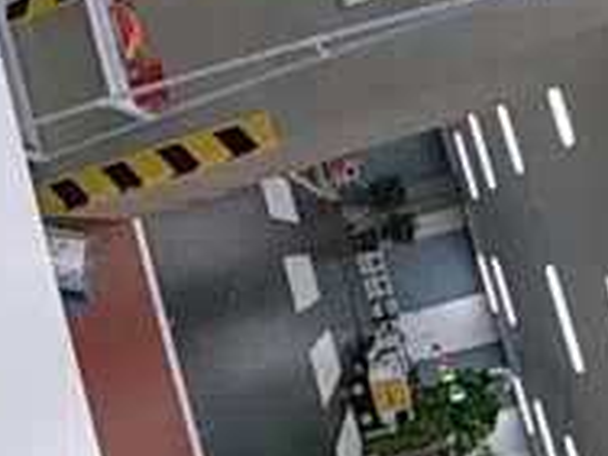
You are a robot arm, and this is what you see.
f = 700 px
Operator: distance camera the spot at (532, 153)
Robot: I'd say 786 centimeters.
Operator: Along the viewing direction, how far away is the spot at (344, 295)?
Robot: That's 1086 centimeters.
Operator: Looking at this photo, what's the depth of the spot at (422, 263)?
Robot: I'd estimate 1357 centimeters.
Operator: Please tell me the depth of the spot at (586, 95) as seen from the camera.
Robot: Estimated at 556 centimeters.
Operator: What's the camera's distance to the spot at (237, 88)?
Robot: Roughly 199 centimeters from the viewpoint.
